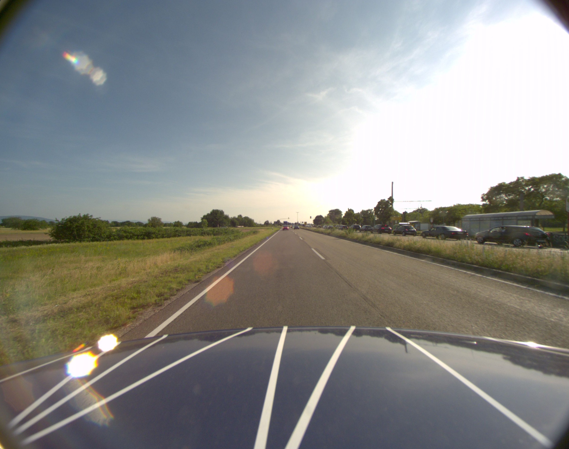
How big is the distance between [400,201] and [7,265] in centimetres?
5614

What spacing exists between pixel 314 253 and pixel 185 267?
258 inches

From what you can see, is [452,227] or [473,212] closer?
[473,212]

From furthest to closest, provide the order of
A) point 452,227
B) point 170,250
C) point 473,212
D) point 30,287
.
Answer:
1. point 452,227
2. point 473,212
3. point 170,250
4. point 30,287

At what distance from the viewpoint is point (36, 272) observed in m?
10.7

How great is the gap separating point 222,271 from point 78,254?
1635 cm

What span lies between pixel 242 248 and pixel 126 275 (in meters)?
6.46

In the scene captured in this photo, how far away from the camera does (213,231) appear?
38.7m

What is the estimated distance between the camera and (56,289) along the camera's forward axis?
7773 mm

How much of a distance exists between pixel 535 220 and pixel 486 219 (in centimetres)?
468

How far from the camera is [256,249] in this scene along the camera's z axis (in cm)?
1389

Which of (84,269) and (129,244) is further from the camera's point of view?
(129,244)

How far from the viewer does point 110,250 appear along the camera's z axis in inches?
656

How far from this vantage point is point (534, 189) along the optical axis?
30.7 m

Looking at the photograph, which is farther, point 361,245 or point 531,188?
point 531,188

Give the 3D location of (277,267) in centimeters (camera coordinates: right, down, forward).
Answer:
(-31, 160, 782)

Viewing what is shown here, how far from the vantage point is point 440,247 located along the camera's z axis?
27.8 ft

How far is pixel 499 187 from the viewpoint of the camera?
34.4 meters

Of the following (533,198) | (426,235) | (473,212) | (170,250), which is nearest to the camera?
(170,250)

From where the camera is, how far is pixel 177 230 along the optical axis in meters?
34.9

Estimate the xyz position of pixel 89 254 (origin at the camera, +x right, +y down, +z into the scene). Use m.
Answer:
(-15.81, 2.25, 16.14)

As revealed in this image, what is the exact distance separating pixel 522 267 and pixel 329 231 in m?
24.0

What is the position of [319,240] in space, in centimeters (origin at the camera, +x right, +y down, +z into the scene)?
(342, 137, 2035)
